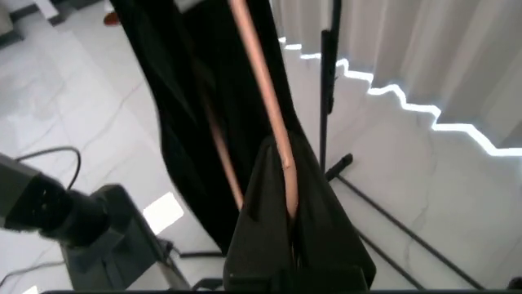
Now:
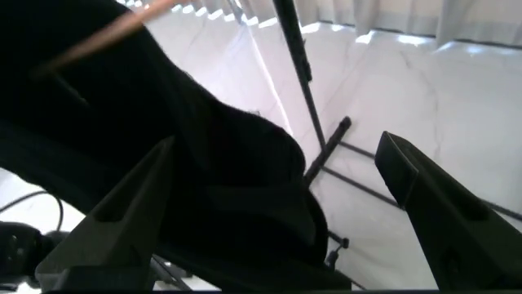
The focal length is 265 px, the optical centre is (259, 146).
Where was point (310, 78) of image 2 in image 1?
[330, 111]
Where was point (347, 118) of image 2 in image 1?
[349, 155]
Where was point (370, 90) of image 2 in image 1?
[378, 136]
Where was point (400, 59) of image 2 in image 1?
[413, 116]
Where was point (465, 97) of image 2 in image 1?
[461, 168]
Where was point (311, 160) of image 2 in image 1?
hidden
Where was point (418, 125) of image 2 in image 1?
[413, 181]
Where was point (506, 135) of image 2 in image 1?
[489, 214]
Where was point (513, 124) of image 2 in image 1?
[498, 206]
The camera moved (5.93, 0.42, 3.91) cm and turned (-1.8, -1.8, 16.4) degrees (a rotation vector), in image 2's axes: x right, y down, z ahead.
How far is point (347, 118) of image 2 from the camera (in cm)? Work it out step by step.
Same point in image 1: (349, 155)
Lens distortion: small
Without the rotation = (349, 155) rotated by (1.8, 1.8, -16.4) degrees = (356, 120)
Disparity in x = 356 - 347 = 9 px, too small to triangulate
Depth by eye ≈ 121.5 cm
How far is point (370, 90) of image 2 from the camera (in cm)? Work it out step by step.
Same point in image 1: (378, 136)
Lens distortion: small
Without the rotation = (378, 136) rotated by (1.8, 1.8, -16.4) degrees = (379, 93)
Disparity in x = 379 - 370 = 9 px, too small to triangulate
Depth by eye ≈ 127.0 cm
